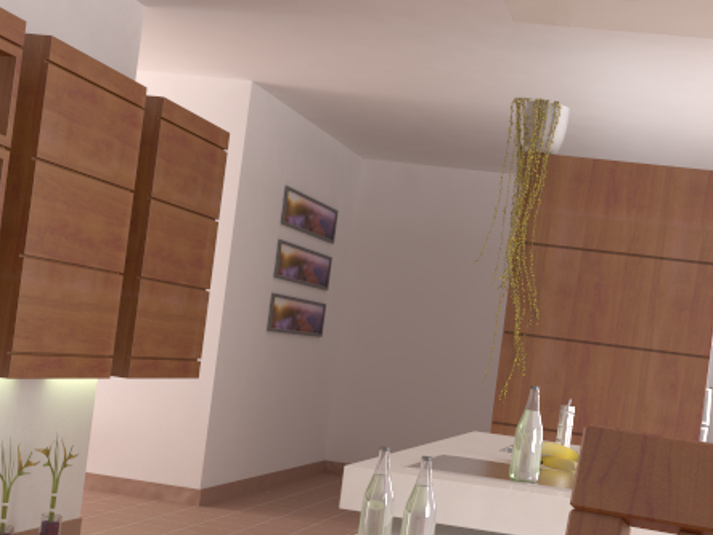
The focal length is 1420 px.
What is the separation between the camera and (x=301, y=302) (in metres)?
9.97

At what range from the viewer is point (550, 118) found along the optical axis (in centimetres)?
622

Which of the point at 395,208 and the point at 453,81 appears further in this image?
the point at 395,208

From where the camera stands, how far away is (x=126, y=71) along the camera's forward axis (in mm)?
6612

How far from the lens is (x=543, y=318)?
621 cm

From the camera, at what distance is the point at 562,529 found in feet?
10.3

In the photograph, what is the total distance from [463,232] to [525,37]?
4833 millimetres

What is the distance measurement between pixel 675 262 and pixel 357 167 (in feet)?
17.3

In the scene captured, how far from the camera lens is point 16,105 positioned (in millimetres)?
5044

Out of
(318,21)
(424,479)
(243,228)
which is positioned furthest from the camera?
(243,228)

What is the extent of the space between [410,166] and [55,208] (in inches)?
246

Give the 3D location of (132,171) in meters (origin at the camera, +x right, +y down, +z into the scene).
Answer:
(-0.91, -0.39, 5.85)

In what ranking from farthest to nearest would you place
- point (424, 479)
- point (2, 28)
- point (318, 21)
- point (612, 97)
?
point (612, 97)
point (318, 21)
point (2, 28)
point (424, 479)

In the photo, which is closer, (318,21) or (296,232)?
(318,21)

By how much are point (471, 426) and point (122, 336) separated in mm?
5331

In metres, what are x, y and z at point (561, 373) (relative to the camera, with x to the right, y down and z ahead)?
(0.89, 0.46, 6.17)

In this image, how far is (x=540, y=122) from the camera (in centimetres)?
622

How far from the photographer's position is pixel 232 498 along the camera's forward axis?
8819mm

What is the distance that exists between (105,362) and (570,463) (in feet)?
8.11

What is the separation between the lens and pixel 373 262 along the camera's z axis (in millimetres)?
11233

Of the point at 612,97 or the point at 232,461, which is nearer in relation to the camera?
the point at 612,97

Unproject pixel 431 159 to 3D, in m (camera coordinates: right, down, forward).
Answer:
(0.57, -0.81, 10.84)

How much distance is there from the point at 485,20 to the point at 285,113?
3.19 metres
